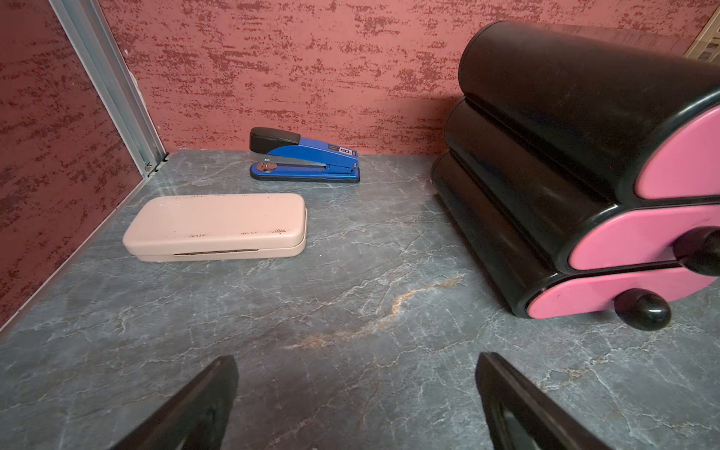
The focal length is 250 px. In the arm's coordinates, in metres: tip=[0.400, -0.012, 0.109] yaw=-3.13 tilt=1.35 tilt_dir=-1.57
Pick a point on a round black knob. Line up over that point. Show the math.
Round black knob: pixel (641, 306)
Spot straight below the gripper: (347, 439)
Error right in the picture ≈ 0.224 m
Error up in the picture ≈ 0.070 m
Picture right, in the arm's axes = (cos(yaw), sin(yaw)) = (cos(-3.13), sin(-3.13)) = (-1.000, -0.012)
Picture up, in the arm's axes = (-sin(yaw), cos(yaw)) = (0.012, -1.000)
Move = error right × picture right + error up × picture up = 0.224 × (-1.000, -0.012) + 0.070 × (0.012, -1.000) = (-0.223, -0.073) m
Target = tip + move = (0.400, -0.012) + (-0.223, -0.073) = (0.177, -0.085) m
Distance to move = √((-0.223)² + (-0.073)²) = 0.235 m
Lined up before moving (within 0.02 m)? 0.235 ≥ 0.02, so no
